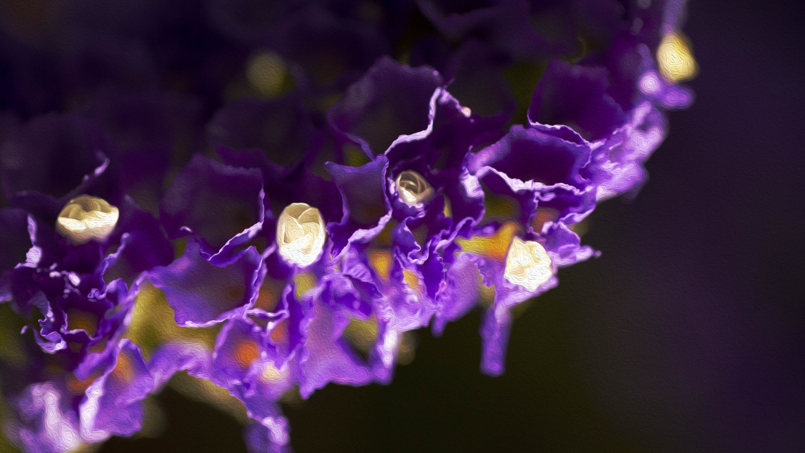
Prompt: I'd like the distance from the camera to the out-of-focus purple flower at (385, 105). Reply in plain English.
Response: The camera is separated from the out-of-focus purple flower at (385, 105) by 53mm.

Prompt: I'd like the distance from the camera to the purple flower at (207, 285). Reply in plain English.
Response: The camera is separated from the purple flower at (207, 285) by 52mm.

Prompt: I'd like the distance from the camera to point (56, 215). Reply in plain English.
Response: The camera is separated from point (56, 215) by 52mm.

